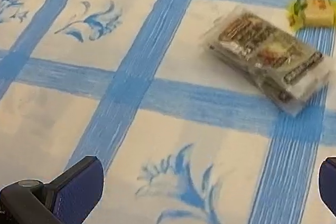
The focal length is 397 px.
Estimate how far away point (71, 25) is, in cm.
32.2
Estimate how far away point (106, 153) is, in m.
0.236
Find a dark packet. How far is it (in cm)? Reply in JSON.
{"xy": [268, 59], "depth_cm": 24.2}
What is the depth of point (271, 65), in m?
0.239
